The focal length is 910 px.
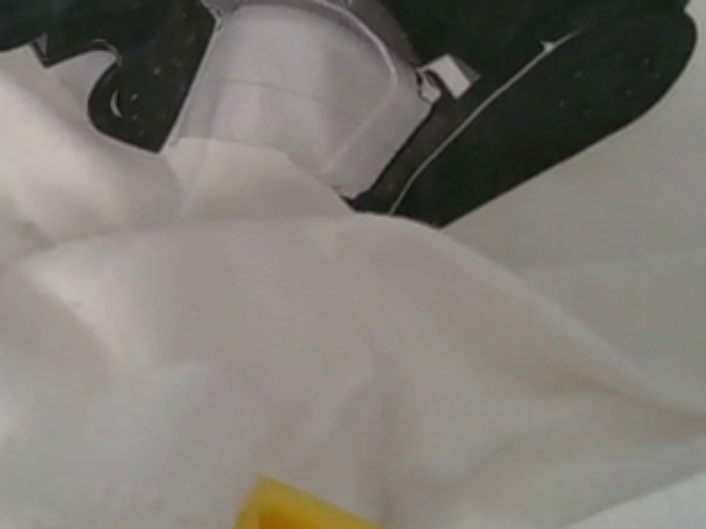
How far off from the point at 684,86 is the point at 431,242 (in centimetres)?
5.1

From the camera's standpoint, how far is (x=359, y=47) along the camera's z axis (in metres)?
0.17

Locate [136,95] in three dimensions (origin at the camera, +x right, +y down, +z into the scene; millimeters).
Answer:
(-51, -40, 208)

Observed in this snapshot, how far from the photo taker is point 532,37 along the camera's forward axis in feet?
0.57

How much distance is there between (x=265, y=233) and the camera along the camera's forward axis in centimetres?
16.5

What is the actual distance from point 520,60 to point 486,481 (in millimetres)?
77

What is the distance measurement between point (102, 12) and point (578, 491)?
14.9 centimetres

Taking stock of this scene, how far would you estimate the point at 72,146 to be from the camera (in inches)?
7.91

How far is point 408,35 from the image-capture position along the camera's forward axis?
173 mm

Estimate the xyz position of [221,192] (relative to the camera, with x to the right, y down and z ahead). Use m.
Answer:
(-0.026, -0.015, 0.181)

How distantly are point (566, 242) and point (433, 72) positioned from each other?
1.55 inches

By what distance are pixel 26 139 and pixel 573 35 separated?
0.398 feet

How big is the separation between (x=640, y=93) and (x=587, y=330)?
43mm

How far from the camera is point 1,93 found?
8.05 inches

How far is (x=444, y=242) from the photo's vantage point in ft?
0.56

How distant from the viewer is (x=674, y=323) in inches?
6.65

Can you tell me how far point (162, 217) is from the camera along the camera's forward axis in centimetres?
19.2

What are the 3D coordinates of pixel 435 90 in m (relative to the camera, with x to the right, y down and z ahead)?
(0.015, -0.033, 0.173)
